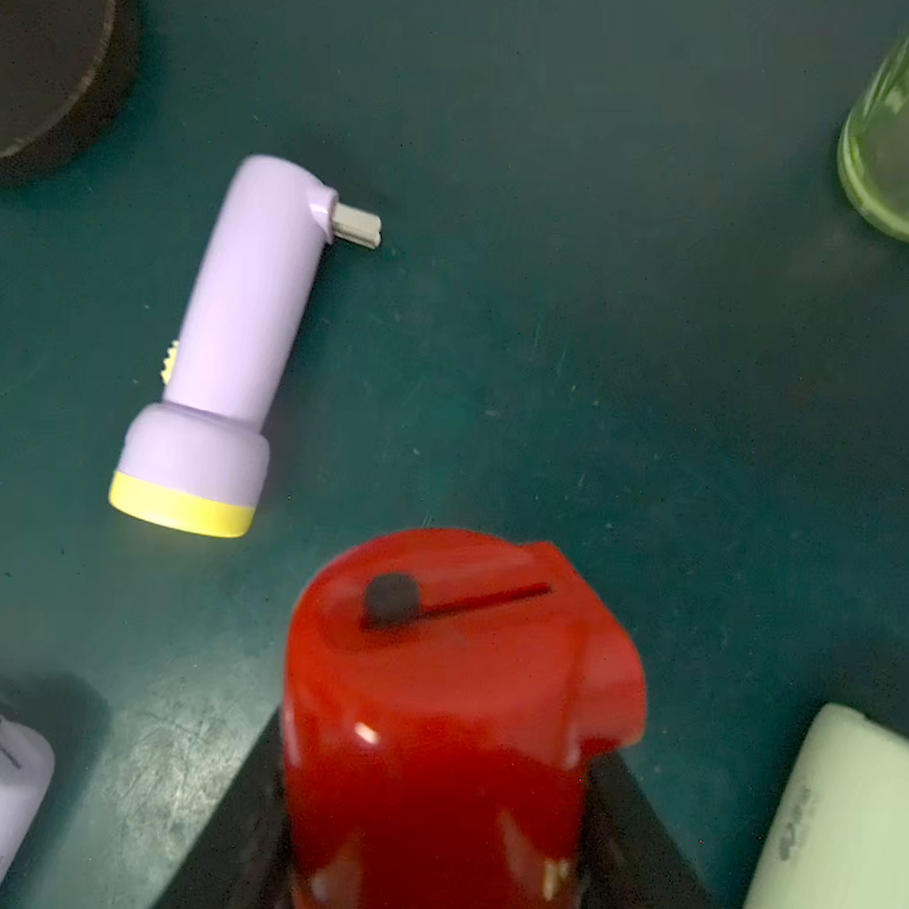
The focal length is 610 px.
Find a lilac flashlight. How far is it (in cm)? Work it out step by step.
Location: (189, 476)
Opposite edges: (162, 524), (319, 182)
Span in the image = sqrt((319 - 162)^2 + (524 - 182)^2) = 376 px
Real span ≈ 11.7 cm
Depth = focal length * real span / span in the image = 610 * 11.7 / 376 = 19.0 cm
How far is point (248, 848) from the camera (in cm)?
6.6
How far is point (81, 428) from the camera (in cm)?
24.5
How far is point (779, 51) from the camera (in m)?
0.23
